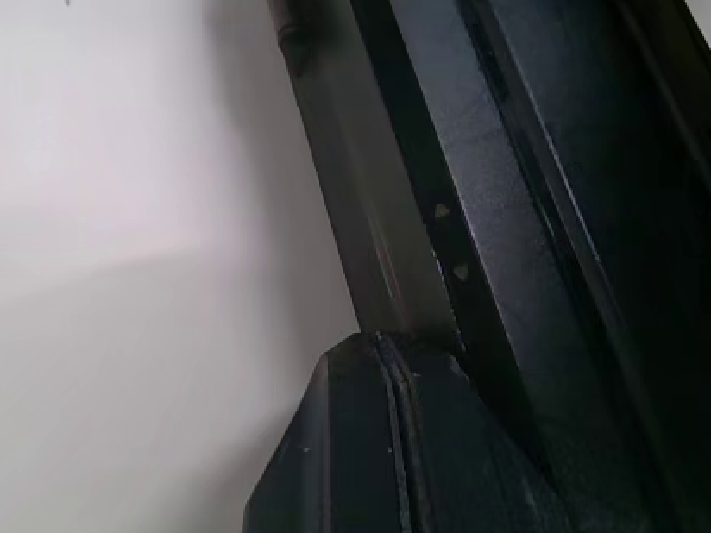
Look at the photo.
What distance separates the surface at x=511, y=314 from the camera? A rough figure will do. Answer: Around 0.09 m
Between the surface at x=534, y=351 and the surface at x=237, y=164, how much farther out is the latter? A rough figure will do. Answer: Around 0.04 m
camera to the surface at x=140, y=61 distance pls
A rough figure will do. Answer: Around 0.12 m
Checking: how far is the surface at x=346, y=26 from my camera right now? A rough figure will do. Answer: Around 0.11 m
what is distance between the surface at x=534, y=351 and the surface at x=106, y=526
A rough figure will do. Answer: Around 0.06 m
